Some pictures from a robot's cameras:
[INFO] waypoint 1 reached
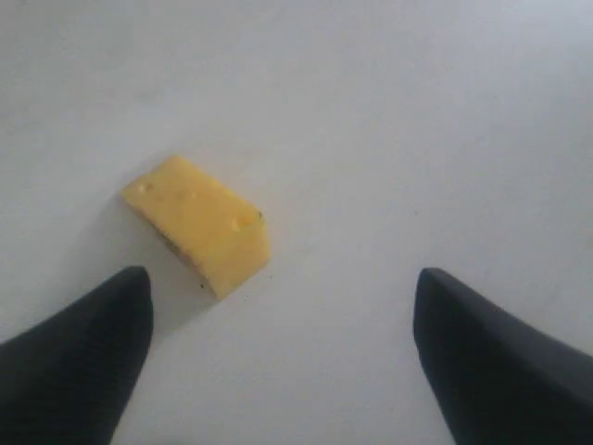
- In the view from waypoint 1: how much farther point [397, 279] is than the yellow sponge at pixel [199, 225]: 5 cm
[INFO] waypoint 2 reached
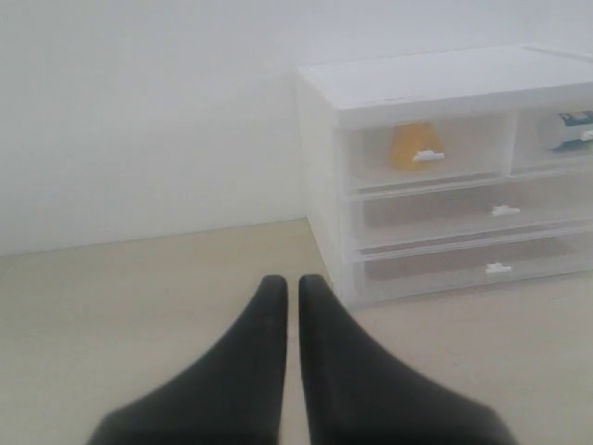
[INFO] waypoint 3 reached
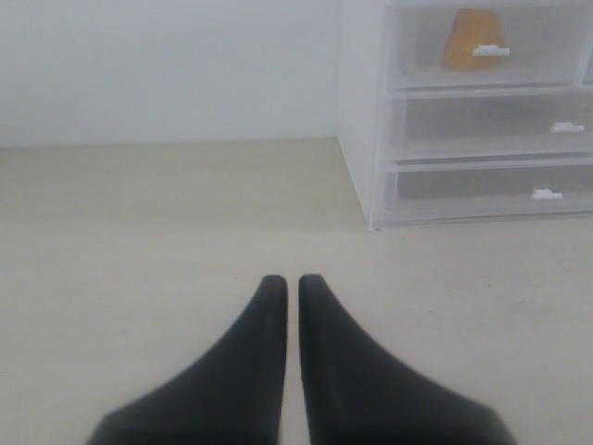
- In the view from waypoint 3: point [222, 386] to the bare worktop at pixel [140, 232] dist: 44 cm
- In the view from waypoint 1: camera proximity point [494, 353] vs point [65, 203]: Point [494, 353]
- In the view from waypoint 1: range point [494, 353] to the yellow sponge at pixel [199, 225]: 13 cm
